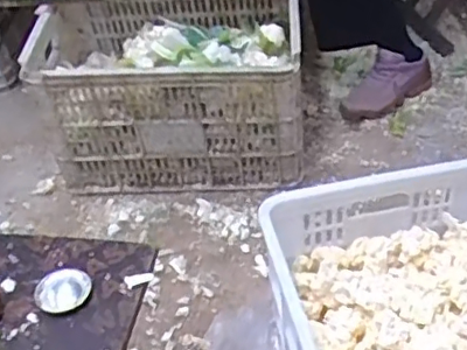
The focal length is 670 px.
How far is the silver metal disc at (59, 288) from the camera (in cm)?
82.7
